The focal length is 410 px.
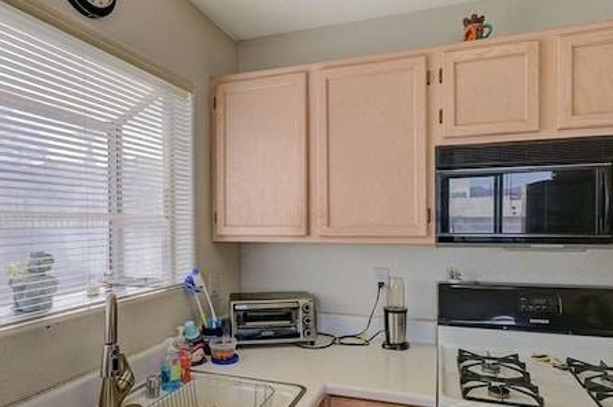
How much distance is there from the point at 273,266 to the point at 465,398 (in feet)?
3.95

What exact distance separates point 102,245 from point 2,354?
444 mm

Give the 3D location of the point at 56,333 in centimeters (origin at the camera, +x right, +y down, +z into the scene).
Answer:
(-74, 38, 113)

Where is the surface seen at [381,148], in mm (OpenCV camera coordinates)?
(321, -235, 1805)

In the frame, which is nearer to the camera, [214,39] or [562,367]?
[562,367]

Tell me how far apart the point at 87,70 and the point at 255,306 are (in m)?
1.21

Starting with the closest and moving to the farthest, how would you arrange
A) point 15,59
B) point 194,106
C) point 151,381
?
point 15,59 < point 151,381 < point 194,106

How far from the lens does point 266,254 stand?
7.53 feet

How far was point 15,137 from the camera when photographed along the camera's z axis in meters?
1.06

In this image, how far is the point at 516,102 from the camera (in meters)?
1.65

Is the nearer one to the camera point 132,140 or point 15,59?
point 15,59

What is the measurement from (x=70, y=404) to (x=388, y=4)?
2.10m

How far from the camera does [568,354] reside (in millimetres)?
1744

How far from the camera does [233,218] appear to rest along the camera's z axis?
1993 millimetres

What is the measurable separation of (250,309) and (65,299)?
0.89 metres

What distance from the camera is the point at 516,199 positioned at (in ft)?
5.25

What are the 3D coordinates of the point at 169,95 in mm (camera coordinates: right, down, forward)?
(-597, -465, 1738)

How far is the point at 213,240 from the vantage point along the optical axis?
2.04 meters

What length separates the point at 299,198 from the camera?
1.89 meters

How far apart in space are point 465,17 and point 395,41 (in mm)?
329

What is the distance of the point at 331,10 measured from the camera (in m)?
2.06

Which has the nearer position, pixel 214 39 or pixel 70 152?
pixel 70 152

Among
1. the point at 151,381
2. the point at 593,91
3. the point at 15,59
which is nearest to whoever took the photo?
the point at 15,59
